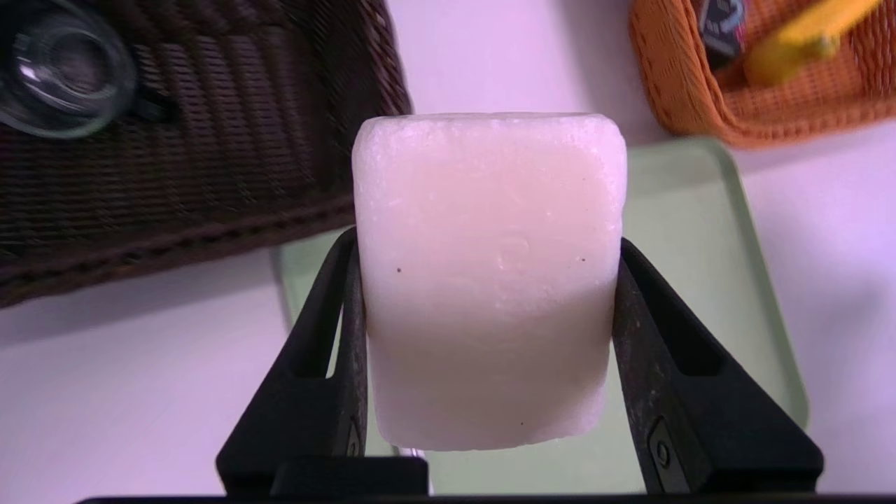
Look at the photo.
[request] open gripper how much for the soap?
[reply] 6.4 cm.
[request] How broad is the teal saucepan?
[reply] No teal saucepan in view.
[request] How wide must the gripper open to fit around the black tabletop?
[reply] Black tabletop not visible.
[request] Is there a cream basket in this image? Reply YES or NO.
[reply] NO.
